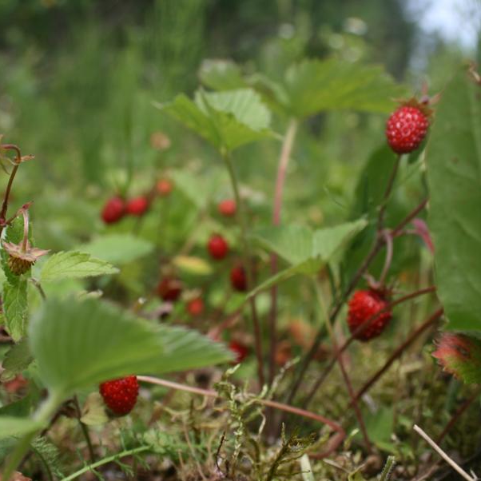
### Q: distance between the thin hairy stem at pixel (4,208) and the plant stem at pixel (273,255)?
0.111 metres

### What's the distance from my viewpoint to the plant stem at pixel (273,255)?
0.273 metres

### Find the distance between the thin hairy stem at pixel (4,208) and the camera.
0.182 metres

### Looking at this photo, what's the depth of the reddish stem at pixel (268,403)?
0.200 metres

